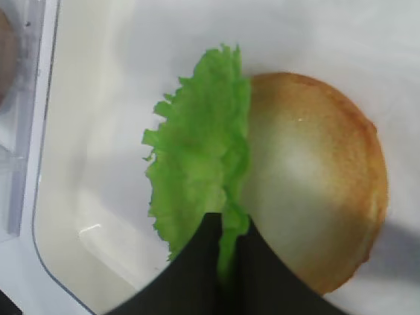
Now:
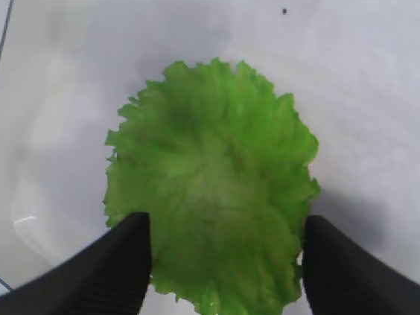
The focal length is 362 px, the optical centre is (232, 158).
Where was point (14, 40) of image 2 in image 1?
[60, 52]
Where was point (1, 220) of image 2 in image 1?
[66, 230]
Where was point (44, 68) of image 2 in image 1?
[91, 77]
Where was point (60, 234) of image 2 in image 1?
[120, 240]
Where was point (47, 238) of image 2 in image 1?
[109, 245]
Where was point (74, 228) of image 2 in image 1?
[132, 234]
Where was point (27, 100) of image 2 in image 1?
[79, 111]
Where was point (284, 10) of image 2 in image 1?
out of view
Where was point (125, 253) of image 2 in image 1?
on the gripper
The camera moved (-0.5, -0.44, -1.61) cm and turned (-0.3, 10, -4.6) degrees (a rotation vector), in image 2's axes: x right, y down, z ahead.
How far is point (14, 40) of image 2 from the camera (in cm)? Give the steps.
In image 1: (60, 52)
Lens distortion: small
Without the rotation = (60, 52) rotated by (0.3, -10, 4.6) degrees = (-15, 21)
Shift in x = -15 - 14 = -29 px
Pixels from centre = -15 - 232 = -247 px
Depth = (focal length * move right - pixels from centre * move ahead) / shift = (362 * (-0.5) - (-247) * (-1.61)) / (-29) = (-181 - 397.67) / (-29) = -578.67 / (-29) = 20.0 cm
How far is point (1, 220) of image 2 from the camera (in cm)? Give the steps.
In image 1: (66, 230)
Lens distortion: small
Without the rotation = (66, 230) rotated by (0.3, -10, 4.6) degrees = (-24, 218)
Shift in x = -24 - 1 = -25 px
Pixels from centre = -24 - 232 = -256 px
Depth = (focal length * move right - pixels from centre * move ahead) / shift = (362 * (-0.5) - (-256) * (-1.61)) / (-25) = (-181 - 412.16) / (-25) = -593.16 / (-25) = 23.7 cm
